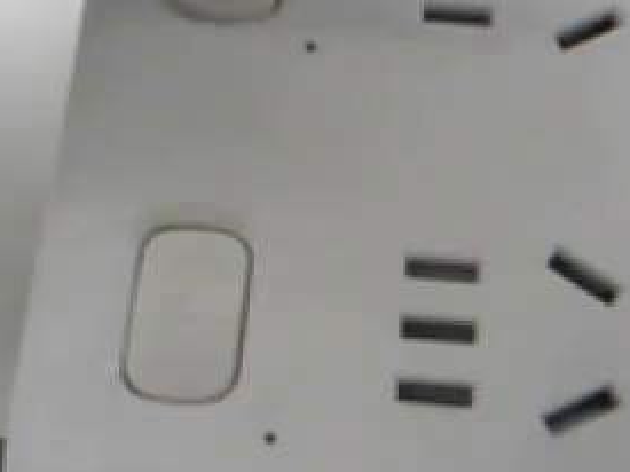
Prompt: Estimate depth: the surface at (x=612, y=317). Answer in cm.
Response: 10 cm

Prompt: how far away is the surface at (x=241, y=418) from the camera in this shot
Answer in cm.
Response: 10 cm

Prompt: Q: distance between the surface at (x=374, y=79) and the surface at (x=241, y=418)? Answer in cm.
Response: 4 cm

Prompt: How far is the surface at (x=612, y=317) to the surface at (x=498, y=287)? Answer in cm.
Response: 1 cm

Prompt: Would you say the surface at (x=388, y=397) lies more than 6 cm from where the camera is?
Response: Yes

